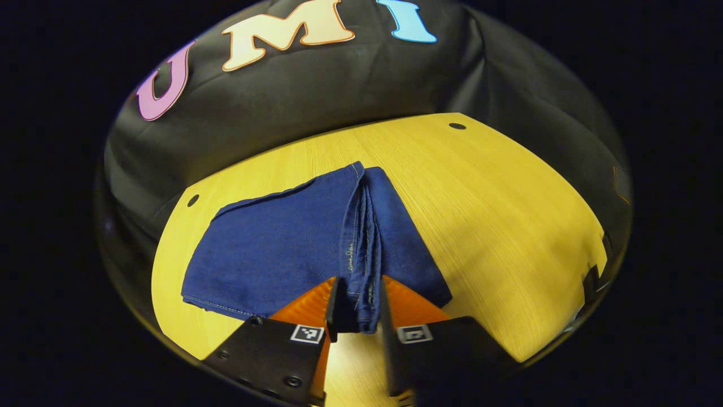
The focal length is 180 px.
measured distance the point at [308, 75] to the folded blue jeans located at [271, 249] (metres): 0.434
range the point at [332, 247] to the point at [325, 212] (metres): 0.063
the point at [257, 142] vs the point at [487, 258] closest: point at [487, 258]
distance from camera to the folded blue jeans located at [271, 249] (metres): 0.199
